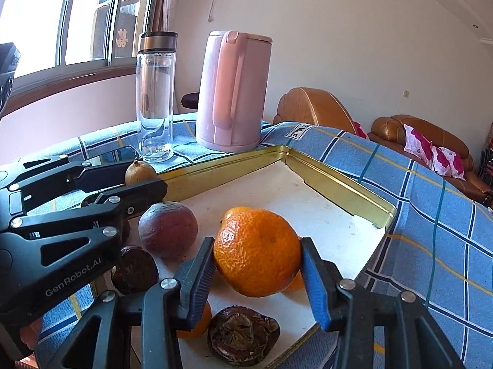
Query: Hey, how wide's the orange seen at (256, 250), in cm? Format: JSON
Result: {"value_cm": 4}
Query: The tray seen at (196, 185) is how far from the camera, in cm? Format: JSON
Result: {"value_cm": 25}
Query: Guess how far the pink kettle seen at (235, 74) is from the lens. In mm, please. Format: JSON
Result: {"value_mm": 285}
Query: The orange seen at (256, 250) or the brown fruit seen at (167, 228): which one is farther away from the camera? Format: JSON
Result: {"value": "brown fruit"}
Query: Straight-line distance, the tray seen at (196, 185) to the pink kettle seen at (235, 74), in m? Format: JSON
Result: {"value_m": 0.17}
